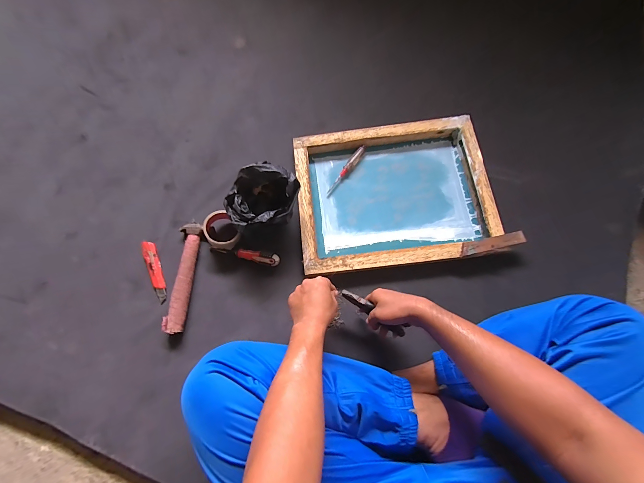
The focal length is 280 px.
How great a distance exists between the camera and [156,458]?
571 mm

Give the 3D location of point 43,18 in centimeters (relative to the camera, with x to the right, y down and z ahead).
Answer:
(-92.6, -74.2, 93.0)

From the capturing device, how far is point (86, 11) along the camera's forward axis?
91.8 cm

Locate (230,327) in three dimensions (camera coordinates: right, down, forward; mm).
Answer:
(-213, 199, 650)

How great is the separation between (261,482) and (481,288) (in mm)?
599

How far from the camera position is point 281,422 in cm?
34.7

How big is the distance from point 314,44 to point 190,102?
0.43m

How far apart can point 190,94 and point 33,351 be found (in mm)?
748

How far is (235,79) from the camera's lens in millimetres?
830

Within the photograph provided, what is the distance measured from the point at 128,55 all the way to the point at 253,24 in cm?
39.3

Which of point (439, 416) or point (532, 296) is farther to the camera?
point (532, 296)

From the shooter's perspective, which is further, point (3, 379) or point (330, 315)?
point (3, 379)

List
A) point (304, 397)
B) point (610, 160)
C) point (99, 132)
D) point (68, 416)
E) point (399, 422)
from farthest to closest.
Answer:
point (99, 132) → point (610, 160) → point (68, 416) → point (399, 422) → point (304, 397)

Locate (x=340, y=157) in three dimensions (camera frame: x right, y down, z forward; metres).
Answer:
(0.051, -0.227, 0.762)

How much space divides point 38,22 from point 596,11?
1788mm

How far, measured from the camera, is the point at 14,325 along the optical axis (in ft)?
2.07

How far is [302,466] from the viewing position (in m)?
0.32

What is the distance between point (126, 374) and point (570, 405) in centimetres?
77.4

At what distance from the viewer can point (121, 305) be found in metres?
0.65

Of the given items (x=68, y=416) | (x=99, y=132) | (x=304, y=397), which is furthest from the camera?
(x=99, y=132)

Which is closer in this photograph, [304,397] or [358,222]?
[304,397]

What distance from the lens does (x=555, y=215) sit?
2.462ft

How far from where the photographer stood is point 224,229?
2.354 ft
